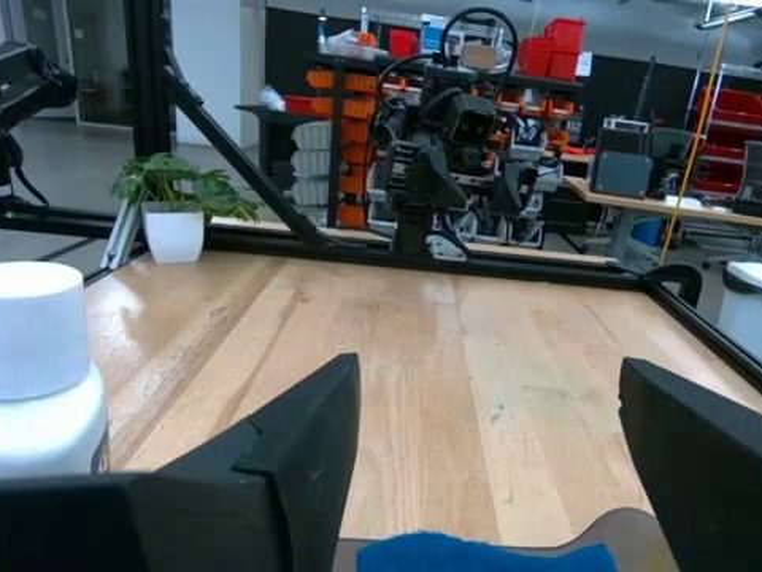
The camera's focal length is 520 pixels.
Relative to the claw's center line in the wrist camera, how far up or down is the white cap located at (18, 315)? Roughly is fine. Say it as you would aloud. up: nine millimetres
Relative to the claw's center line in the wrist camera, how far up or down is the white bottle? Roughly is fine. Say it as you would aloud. down: seventeen millimetres
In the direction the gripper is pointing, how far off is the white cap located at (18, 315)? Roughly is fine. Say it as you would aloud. fourteen millimetres
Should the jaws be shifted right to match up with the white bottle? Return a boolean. false
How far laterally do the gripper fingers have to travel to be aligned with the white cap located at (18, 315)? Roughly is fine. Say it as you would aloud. left: one hundred ten millimetres
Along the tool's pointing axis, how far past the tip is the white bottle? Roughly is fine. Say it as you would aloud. thirteen millimetres
